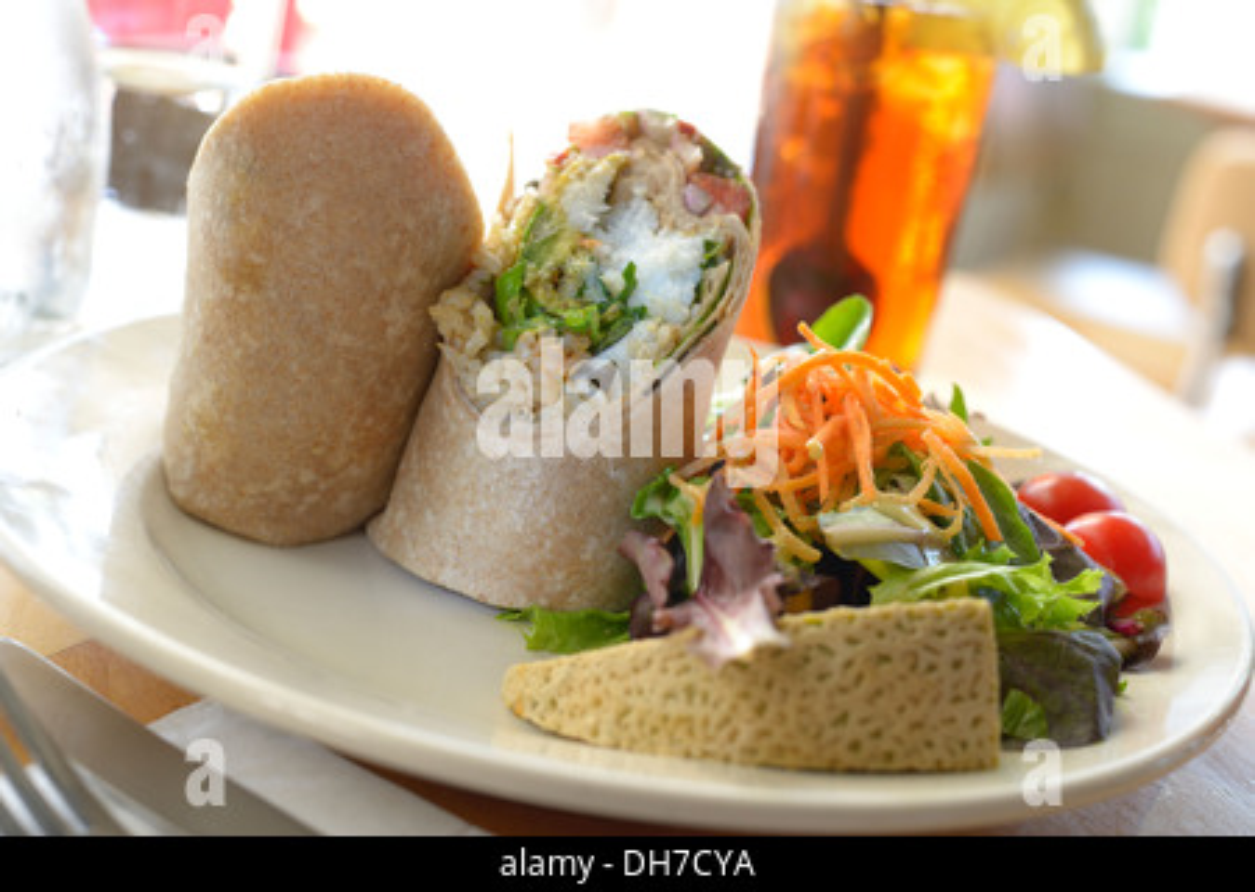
width of the tortilla wrap seen at [553, 480] in scene:
7 centimetres
the flatbread cracker real-world length:
9 centimetres
sensor-to-tortilla wrap seen at [553, 480] distance:
50 centimetres
sensor-to-white napkin distance:
41 centimetres
the shredded carrot length estimate:
7 centimetres
